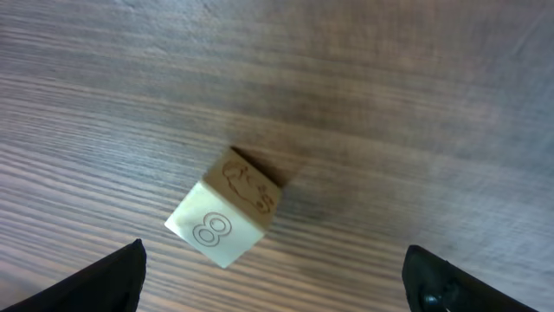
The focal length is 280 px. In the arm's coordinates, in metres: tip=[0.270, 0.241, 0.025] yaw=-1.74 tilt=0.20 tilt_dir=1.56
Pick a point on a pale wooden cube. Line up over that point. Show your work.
Pale wooden cube: pixel (220, 219)
Spot straight below the gripper: (290, 197)
Offset right in the image ≈ -0.022 m
Offset up in the image ≈ 0.006 m, after correcting for the viewing angle (in raw pixels, the point is below the landing spot)
Image right, in the arm's axes = (cos(yaw), sin(yaw)) = (cos(-1.74), sin(-1.74)) = (-0.168, -0.986)
Image up, in the arm's axes = (-sin(yaw), cos(yaw)) = (0.986, -0.168)
Move = offset right · image right + offset up · image up = -0.022 · (-0.168, -0.986) + 0.006 · (0.986, -0.168) = (0.010, 0.021) m
New position = tip + move = (0.270, 0.241) + (0.010, 0.021) = (0.280, 0.262) m
Length of the move = √(0.010² + 0.021²) = 0.023 m
Lined up to begin with (within 0.02 m)? 0.023 ≥ 0.02, so no
